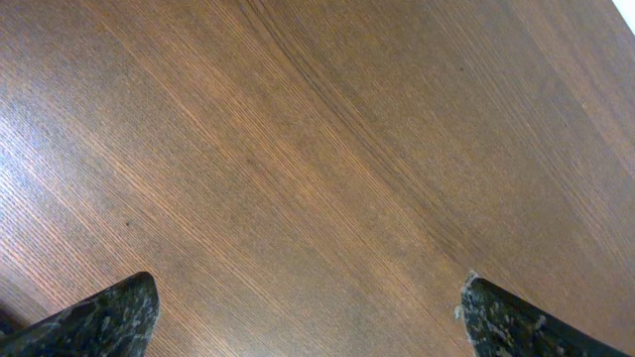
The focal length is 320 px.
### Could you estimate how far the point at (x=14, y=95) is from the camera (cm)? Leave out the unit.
26.1

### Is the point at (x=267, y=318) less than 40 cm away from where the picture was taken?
Yes

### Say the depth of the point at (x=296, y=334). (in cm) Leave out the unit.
31.7

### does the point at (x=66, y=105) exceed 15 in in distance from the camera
No

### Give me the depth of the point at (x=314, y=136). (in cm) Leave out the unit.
32.7

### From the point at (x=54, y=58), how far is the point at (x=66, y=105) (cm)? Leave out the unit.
4.1

